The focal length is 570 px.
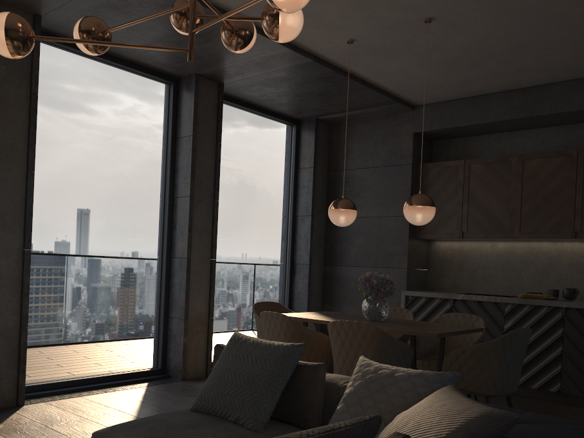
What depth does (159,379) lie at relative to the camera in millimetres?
5435

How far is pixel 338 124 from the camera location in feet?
23.9

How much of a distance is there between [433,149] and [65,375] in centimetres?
477

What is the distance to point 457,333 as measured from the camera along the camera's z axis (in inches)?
153

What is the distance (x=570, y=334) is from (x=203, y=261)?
357cm

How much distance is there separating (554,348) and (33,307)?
4685mm

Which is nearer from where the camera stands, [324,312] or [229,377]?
[229,377]

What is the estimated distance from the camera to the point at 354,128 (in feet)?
23.4

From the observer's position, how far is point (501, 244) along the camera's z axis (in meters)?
6.29

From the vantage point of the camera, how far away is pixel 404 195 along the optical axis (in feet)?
21.6

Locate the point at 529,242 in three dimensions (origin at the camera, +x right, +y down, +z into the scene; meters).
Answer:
(2.53, 0.26, 6.10)

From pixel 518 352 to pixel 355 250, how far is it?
3.43 meters

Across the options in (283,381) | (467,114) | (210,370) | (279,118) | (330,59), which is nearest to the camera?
(283,381)

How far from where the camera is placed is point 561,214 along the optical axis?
5.60 meters

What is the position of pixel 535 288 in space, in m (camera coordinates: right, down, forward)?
(2.58, 0.74, 6.01)

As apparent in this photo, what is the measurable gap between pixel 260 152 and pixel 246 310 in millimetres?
1866

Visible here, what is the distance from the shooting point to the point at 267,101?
21.4 ft

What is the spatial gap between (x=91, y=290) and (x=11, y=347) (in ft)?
3.09

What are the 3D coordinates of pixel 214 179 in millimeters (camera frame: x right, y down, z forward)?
(-793, -397, 5855)

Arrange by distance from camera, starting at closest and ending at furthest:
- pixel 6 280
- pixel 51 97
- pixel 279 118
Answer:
pixel 6 280 → pixel 51 97 → pixel 279 118

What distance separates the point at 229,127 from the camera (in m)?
6.41

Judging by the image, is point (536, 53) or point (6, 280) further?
point (536, 53)

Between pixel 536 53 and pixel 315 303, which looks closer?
pixel 536 53
